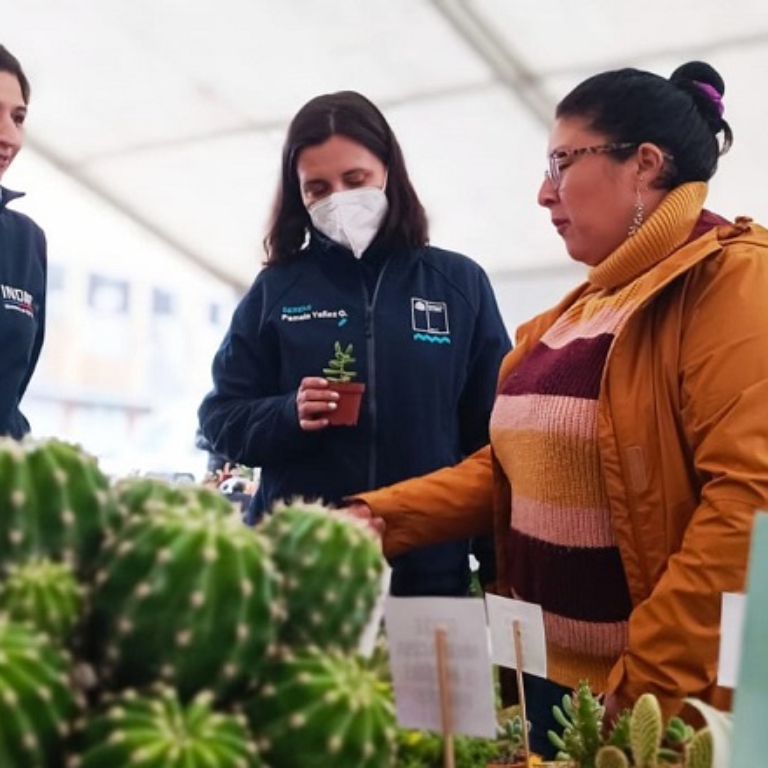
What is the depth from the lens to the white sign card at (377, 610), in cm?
80.3
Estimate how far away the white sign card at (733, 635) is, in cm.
96.7
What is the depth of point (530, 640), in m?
1.159
